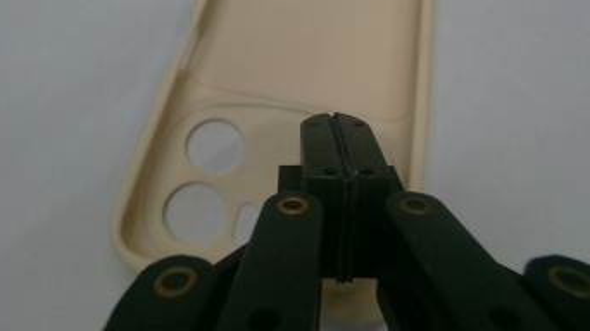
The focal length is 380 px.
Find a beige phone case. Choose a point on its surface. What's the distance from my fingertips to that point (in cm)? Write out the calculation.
Where the fingertips would meet: at (325, 149), depth ≈ 11.4 cm
Beige phone case: at (307, 47), depth ≈ 13.1 cm
Forward = object depth - fingertip depth = 13.1 - 11.4 = 1.7 cm
Right of the fingertips ≈ -0.5 cm
Down from the fingertips ≈ -3.4 cm
Distance = √(forward² + right² + down²) = √(1.7² + (-0.5)² + (-3.4)²) = 3.8 cm
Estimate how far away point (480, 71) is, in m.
0.128
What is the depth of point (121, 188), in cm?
11.0
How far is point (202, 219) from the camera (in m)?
0.107
